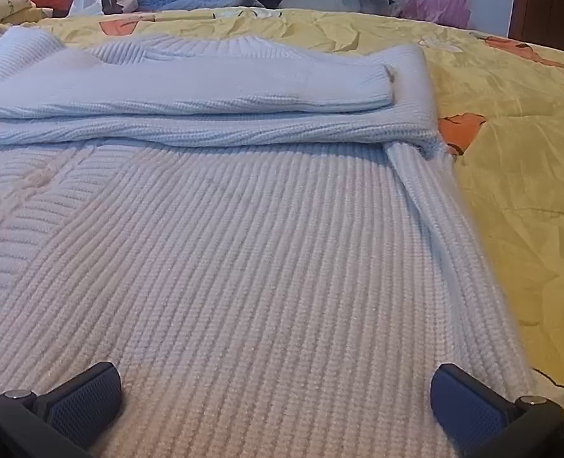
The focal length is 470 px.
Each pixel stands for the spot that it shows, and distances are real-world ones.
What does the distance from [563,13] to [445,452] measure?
245.6cm

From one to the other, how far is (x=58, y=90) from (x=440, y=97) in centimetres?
31.7

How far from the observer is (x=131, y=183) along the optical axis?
9.47 inches

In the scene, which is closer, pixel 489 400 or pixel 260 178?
pixel 489 400

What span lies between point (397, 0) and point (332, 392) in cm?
214.3

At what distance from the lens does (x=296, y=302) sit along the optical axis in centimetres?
17.5

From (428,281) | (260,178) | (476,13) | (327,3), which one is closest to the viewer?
(428,281)

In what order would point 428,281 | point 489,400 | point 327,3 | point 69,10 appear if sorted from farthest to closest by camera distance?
point 327,3, point 69,10, point 428,281, point 489,400

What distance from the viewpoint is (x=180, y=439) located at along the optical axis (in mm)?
125

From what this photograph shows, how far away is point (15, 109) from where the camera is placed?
0.997 feet

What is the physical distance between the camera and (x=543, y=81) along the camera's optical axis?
0.468 meters

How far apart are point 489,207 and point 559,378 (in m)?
0.115

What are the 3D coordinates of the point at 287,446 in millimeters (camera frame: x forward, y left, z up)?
(126, -2, -62)

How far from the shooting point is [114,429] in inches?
4.94

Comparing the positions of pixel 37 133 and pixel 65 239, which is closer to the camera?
pixel 65 239

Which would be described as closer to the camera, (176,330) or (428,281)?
(176,330)

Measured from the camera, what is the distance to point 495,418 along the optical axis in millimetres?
93

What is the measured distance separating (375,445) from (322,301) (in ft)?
0.201

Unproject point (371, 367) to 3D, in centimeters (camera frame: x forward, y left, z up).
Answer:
(15.1, -3.0, -4.6)

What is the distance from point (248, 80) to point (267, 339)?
0.758 ft

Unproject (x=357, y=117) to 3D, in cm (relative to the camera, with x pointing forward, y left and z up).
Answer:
(29.1, -4.7, 7.0)

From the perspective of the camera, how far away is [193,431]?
128mm

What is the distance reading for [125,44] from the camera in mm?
448
